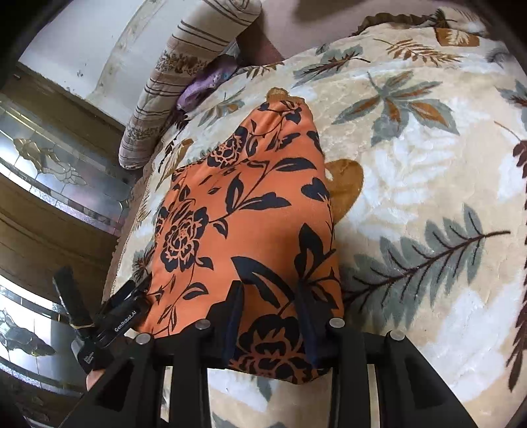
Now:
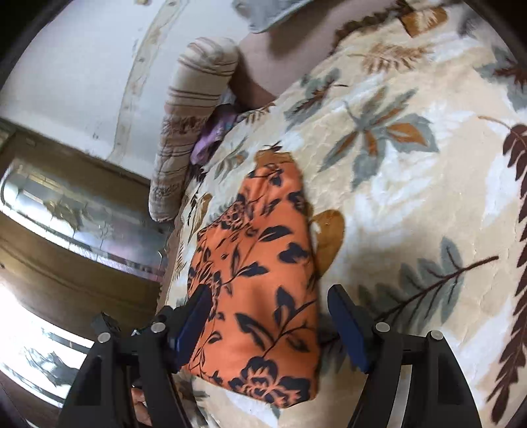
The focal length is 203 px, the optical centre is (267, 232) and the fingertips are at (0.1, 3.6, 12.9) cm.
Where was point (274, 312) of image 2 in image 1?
[297, 256]
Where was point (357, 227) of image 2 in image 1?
[377, 179]
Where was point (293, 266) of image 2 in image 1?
[318, 204]
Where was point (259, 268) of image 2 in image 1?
[275, 199]
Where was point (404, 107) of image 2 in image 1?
[428, 92]
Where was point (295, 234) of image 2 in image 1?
[317, 170]
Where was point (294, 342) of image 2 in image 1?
[320, 296]
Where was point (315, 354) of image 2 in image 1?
[341, 312]
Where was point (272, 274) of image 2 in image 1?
[293, 209]
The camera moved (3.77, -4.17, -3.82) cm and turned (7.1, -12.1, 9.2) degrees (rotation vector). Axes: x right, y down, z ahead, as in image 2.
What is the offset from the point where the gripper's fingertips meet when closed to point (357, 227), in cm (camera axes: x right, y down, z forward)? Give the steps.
In image 1: (377, 179)
Lens distortion: too large to triangulate
Estimated depth ≈ 17.7 cm
Right of the camera ≈ 8.4 cm
Down from the camera ≈ -0.4 cm
From the fingertips = (right, down, depth) − fingertips = (8.4, -0.4, 17.7) − (0.1, 3.6, 12.9) = (8.3, -4.0, 4.8) cm
Between the fingers? no
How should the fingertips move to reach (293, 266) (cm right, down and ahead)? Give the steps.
In image 1: (318, 204)
Lens distortion: small
Without the rotation = (318, 204) rotated by (-7.1, 12.1, -9.2) degrees = (362, 216)
Shift in x = 362 − 293 = 69 px
Pixels from centre = 362 − 267 = 95 px
Depth = (focal length × move right − pixels from centre × move ahead) ÷ shift = (203 × 3.77 − 95 × (-3.82)) ÷ 69 = (765.31 − (-362.9)) ÷ 69 = 1128.21 ÷ 69 = 16.4 cm
Right of the camera = (x − centre x) × depth ÷ focal length = (293 − 267) × 16.4 ÷ 203 = 2.1 cm
Down from the camera = (y − centre y) × depth ÷ focal length = (266 − 232) × 16.4 ÷ 203 = 2.7 cm
From the fingertips = (right, down, depth) − fingertips = (2.1, 2.7, 16.4) − (0.1, 3.6, 12.9) = (2.0, -0.9, 3.5) cm
Between the fingers? no
